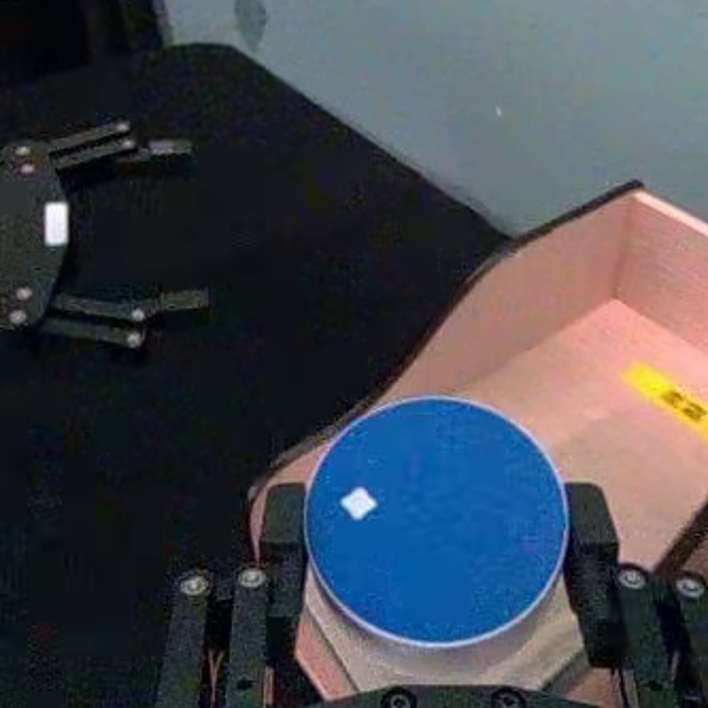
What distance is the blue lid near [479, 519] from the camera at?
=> 0.148m
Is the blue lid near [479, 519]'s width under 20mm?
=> no
